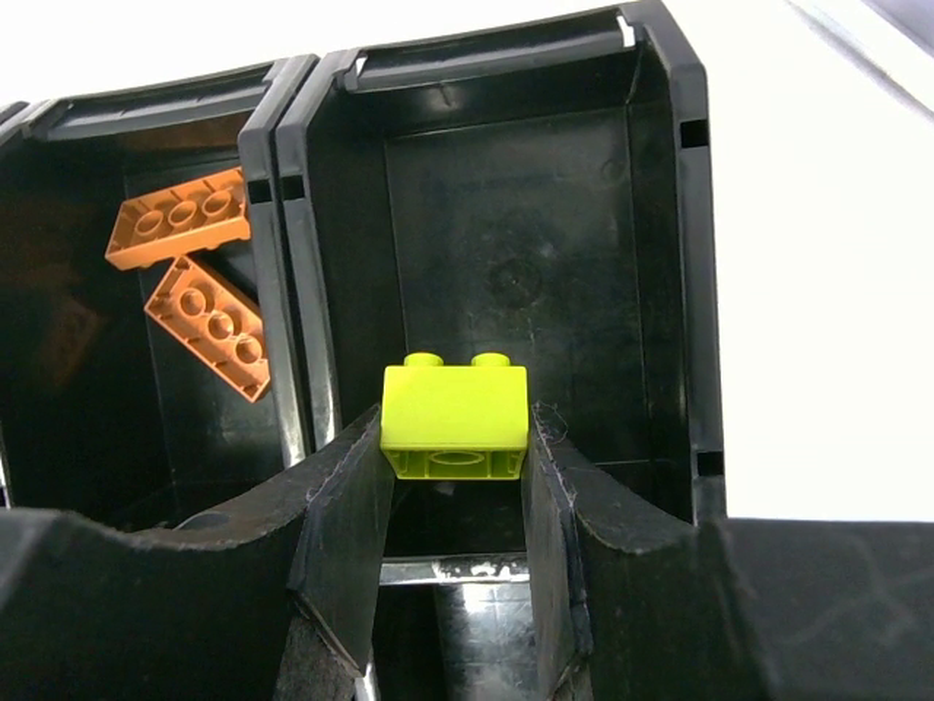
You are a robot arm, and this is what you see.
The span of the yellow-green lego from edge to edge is 34 millimetres.
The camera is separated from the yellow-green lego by 133 millimetres.
